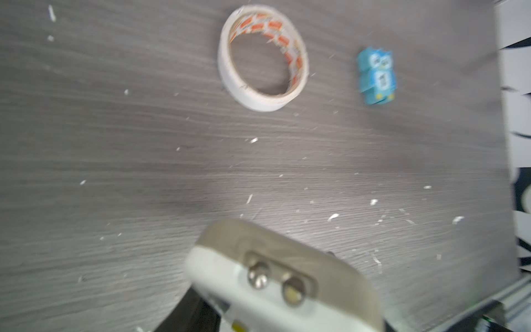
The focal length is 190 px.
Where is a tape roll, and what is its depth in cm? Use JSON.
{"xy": [255, 18], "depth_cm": 18.6}
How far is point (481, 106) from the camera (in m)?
0.430
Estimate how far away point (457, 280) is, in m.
0.338
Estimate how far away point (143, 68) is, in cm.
16.0
